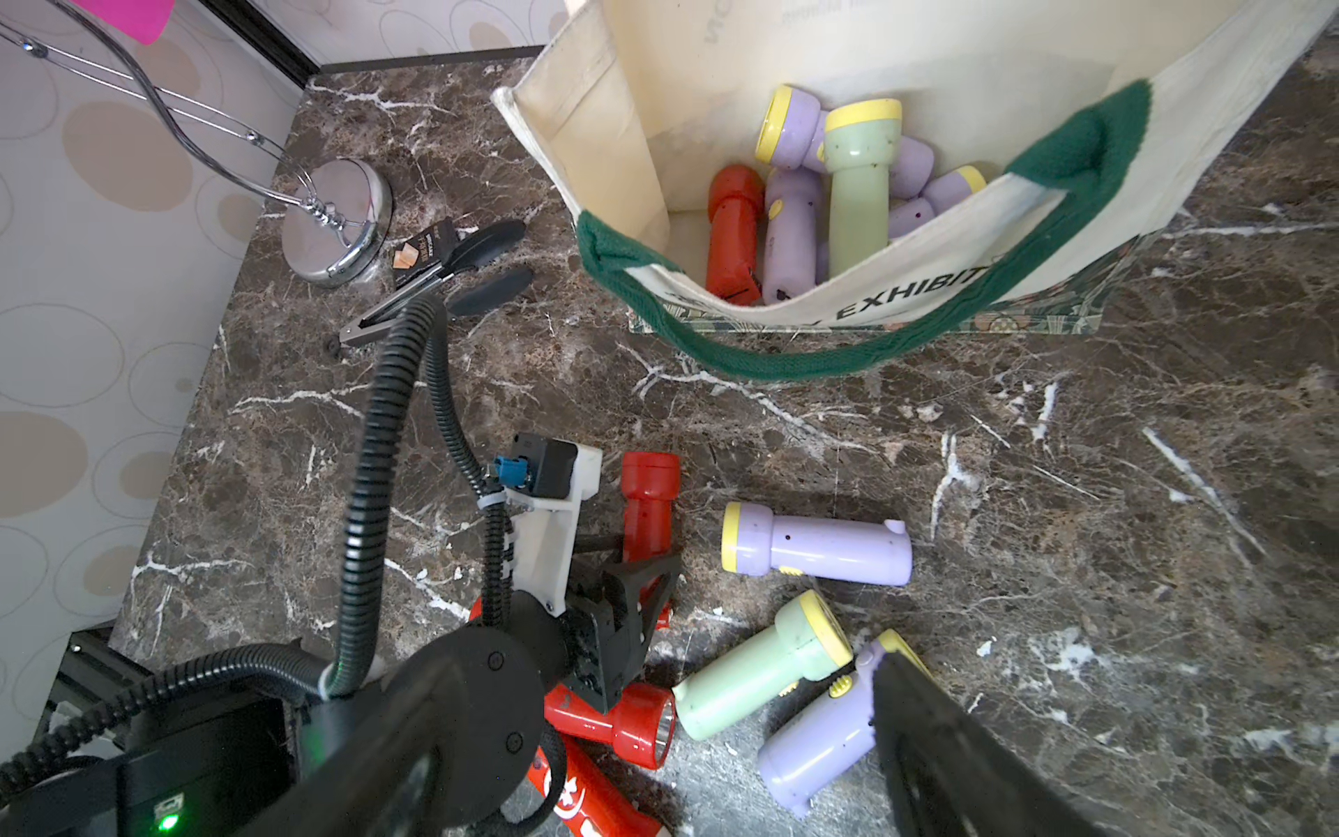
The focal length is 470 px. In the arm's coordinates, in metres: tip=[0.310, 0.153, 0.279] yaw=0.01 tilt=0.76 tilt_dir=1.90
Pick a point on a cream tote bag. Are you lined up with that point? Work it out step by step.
Cream tote bag: pixel (906, 58)
Going straight down, the gripper lands at: (774, 583)
Offset right in the picture ≈ 0.106 m
Offset up in the picture ≈ 0.314 m
Picture right, in the arm's axes = (cos(yaw), sin(yaw)) = (cos(0.01), sin(0.01)) = (1.000, 0.010)
Picture up, in the arm's axes = (-sin(yaw), cos(yaw)) = (-0.010, 1.000)
Move = offset right * picture right + offset up * picture up = 0.106 * (1.000, 0.010) + 0.314 * (-0.010, 1.000) = (0.103, 0.315) m
Goal = tip + move = (0.310, 0.153) + (0.103, 0.315) = (0.413, 0.468) m
Length of the move = sqrt(0.103^2 + 0.315^2) = 0.331 m
Lined up (within 0.02 m)? 0.331 >= 0.02, so no
